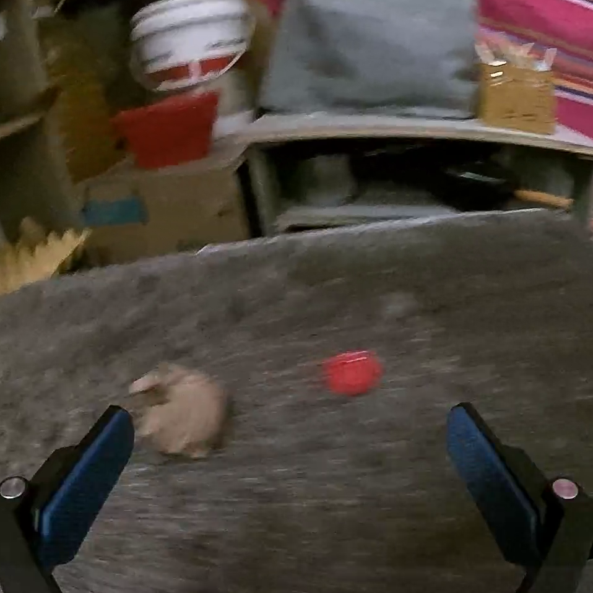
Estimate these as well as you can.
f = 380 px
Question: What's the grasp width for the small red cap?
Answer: Approximately 0.028 meters.

